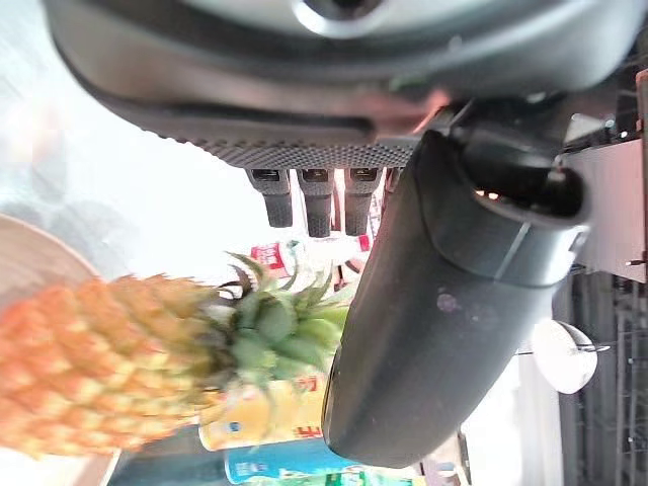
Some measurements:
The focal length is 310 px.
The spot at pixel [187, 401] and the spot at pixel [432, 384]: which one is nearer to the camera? The spot at pixel [432, 384]
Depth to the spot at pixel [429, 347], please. 2.4 inches
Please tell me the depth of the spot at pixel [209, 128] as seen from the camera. 2.3 inches
